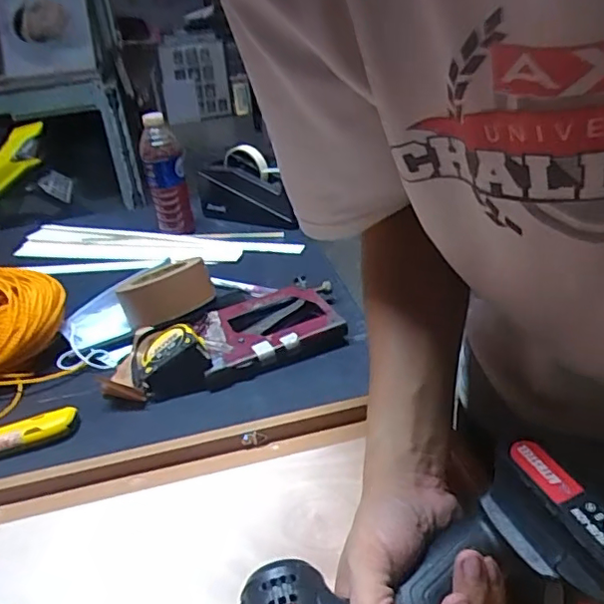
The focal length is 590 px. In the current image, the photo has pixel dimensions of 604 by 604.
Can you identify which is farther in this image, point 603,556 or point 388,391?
point 388,391

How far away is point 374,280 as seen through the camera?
437 millimetres

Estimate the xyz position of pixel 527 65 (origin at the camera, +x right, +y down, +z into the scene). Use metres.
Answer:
(0.088, -0.092, 0.228)

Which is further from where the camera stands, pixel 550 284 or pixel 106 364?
pixel 106 364

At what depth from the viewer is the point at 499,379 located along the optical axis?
0.489 meters

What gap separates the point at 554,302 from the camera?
32.8cm

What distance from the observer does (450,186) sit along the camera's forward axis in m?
0.315

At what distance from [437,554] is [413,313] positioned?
0.156 m

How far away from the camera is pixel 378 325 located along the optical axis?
418 mm

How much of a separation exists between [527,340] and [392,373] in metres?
0.151

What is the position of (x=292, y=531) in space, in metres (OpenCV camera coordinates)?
(-0.007, 0.167, 0.427)

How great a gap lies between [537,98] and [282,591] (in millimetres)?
263

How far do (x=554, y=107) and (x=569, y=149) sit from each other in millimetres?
20

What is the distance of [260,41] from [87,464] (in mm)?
372

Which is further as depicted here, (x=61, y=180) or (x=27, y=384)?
(x=61, y=180)

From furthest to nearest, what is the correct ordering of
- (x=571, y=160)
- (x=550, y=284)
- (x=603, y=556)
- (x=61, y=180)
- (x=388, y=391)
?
(x=61, y=180) > (x=388, y=391) > (x=550, y=284) > (x=603, y=556) > (x=571, y=160)

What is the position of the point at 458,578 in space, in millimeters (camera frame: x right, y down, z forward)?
(80, 140, 298)

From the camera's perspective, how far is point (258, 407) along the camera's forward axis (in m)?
0.570

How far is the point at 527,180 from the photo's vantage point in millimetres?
268

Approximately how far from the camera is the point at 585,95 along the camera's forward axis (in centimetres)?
22.5

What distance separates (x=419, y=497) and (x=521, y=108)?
0.220 meters

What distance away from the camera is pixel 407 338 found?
1.313 feet

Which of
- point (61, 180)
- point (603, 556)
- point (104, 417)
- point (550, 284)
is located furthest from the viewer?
point (61, 180)
